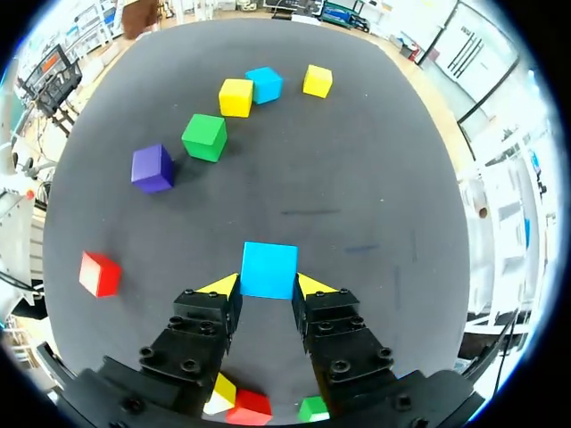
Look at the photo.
farther one between the spot at pixel (x=387, y=283) and the light blue cube located at (x=268, y=268)	the spot at pixel (x=387, y=283)
distance camera to the spot at pixel (x=184, y=217)	148 millimetres
the spot at pixel (x=418, y=220) camera range	177 millimetres
the spot at pixel (x=427, y=256) camera distance	167 millimetres
distance from camera to the spot at pixel (x=375, y=288)	150 millimetres
